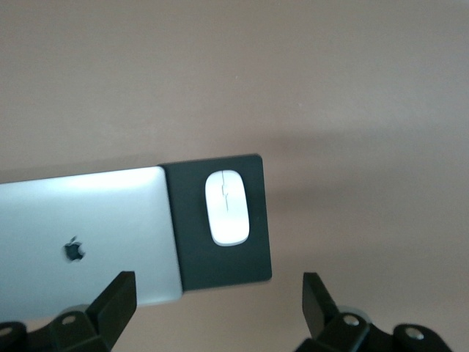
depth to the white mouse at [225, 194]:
422 mm
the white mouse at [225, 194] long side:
116 mm
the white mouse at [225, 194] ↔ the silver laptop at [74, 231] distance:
228 mm
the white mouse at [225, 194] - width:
58 mm
